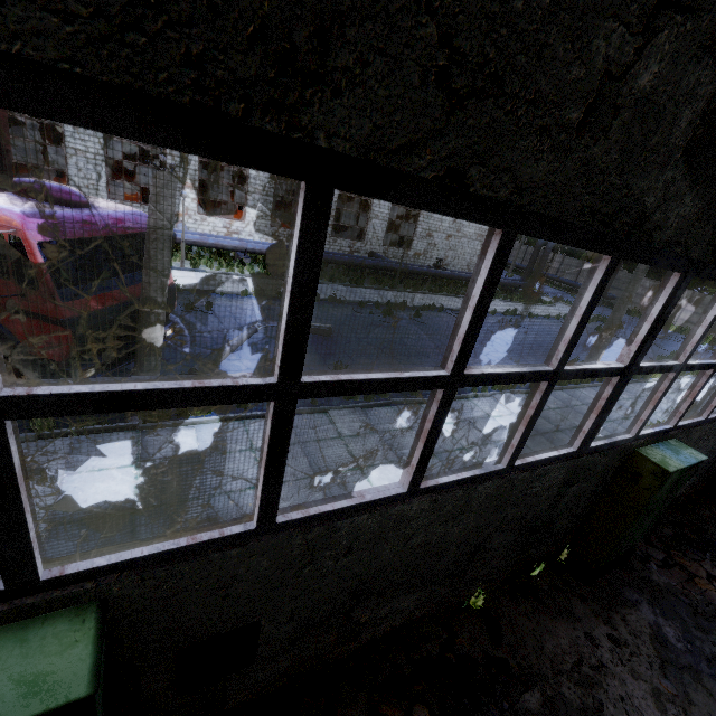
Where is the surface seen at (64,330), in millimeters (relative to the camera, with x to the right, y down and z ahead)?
(-4672, -436, 5695)

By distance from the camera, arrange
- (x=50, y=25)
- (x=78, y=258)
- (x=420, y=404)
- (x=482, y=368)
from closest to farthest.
(x=50, y=25) < (x=482, y=368) < (x=78, y=258) < (x=420, y=404)

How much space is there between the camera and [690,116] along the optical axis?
2.49m

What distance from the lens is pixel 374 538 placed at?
3221 millimetres

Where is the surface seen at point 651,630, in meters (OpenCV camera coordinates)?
(4.50, 4.17, 5.48)

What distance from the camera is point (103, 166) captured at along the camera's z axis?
62.3 ft

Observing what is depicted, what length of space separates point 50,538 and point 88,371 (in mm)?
2713

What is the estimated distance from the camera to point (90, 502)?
5.45m

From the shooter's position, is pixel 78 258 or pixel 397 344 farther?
pixel 397 344

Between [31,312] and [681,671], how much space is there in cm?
1097

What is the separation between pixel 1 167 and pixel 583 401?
18.0 meters

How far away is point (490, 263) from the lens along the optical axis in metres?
2.35

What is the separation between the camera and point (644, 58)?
6.82 ft

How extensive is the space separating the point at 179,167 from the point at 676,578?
25.9 m

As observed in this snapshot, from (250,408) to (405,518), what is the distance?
5.95 m

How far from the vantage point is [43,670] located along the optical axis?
1.80 metres

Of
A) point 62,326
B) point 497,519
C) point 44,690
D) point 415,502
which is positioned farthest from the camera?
point 62,326

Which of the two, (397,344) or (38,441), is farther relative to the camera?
(397,344)

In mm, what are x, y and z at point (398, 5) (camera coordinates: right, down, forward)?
(162, -1400, 1420)

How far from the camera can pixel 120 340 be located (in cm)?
706

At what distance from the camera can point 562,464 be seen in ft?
14.3

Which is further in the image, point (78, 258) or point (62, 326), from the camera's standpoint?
point (78, 258)

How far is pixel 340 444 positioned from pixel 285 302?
21.4ft
